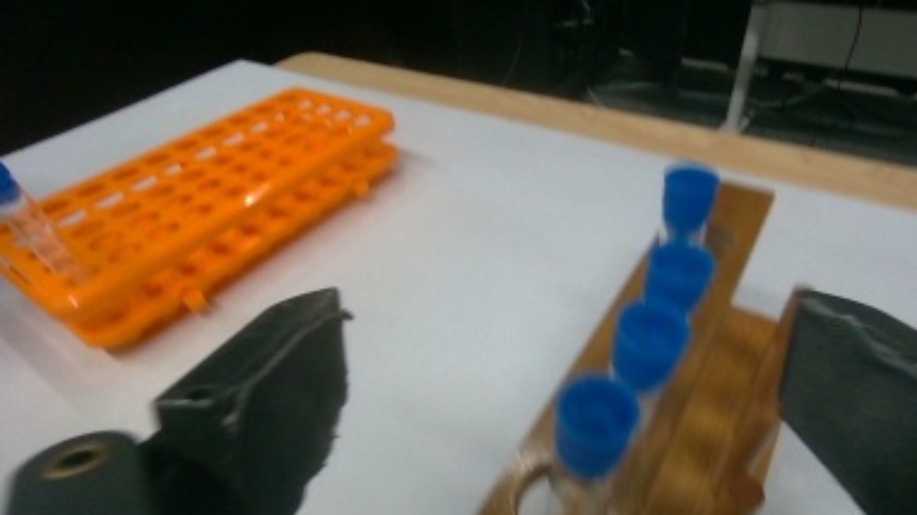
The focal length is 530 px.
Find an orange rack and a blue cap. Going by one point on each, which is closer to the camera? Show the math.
Orange rack: at (172, 222), depth ≈ 30.3 cm
Blue cap: at (598, 405), depth ≈ 10.5 cm
Depths: 10.5 < 30.3
Answer: blue cap
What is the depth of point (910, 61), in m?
1.337
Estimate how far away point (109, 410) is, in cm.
26.6
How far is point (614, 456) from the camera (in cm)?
10.0
